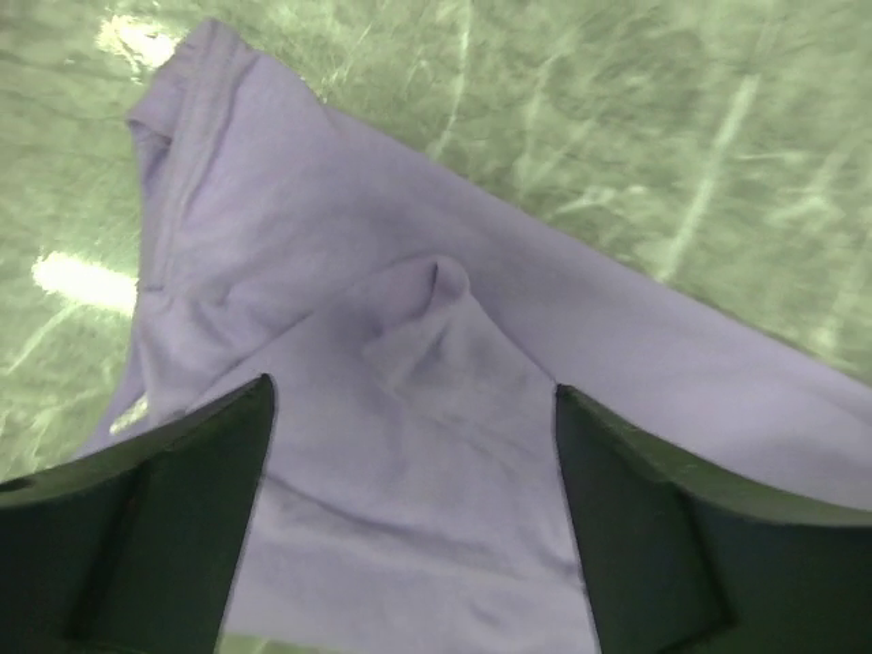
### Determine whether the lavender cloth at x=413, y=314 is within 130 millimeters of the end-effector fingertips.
Yes.

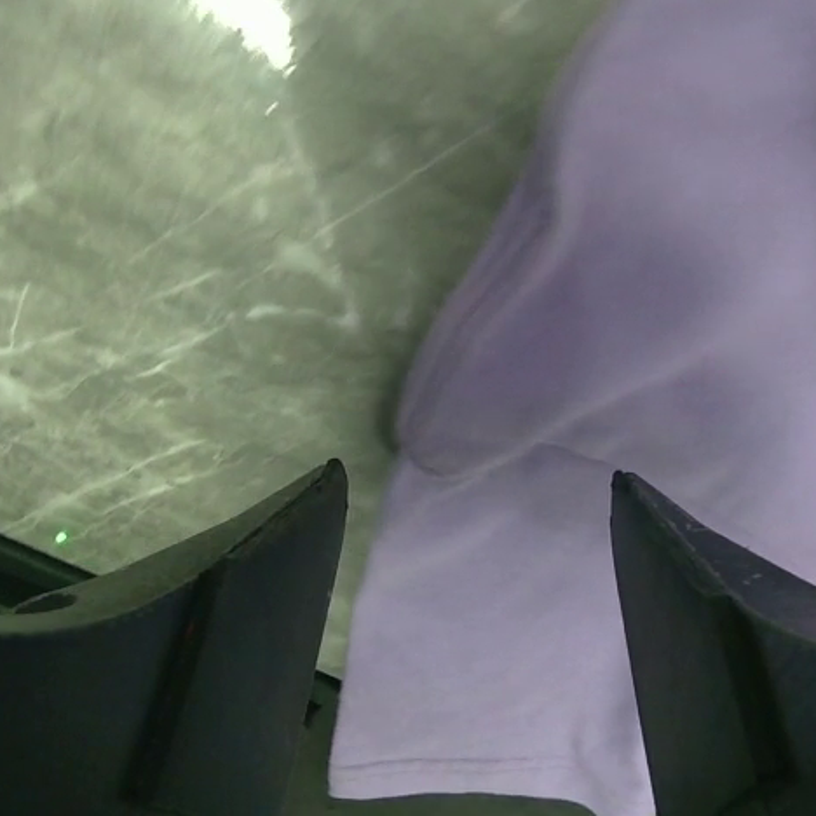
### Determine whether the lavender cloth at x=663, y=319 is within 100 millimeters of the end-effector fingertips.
Yes.

